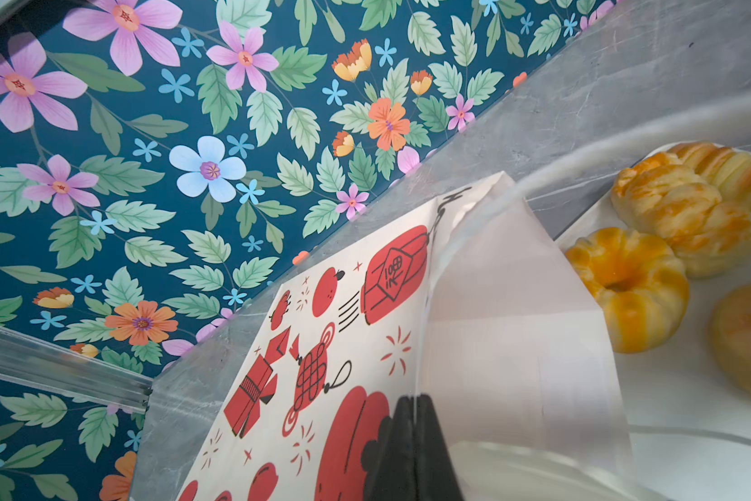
Which image direction, left or right, takes a centred tool away from the orange-brown loaf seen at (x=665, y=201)?
Answer: Left
If one arm comes in from the left edge of the photo and another from the right, which arm is farther from the orange-brown loaf, right or left?
Answer: Left
If x were measured rightward from the left edge, which of the yellow pastry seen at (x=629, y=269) and the image centre would have the higher x, the centre or the object?
Answer: The object
Would pulling the yellow pastry to the left bring it closer to the centre of the photo?
Answer: Yes
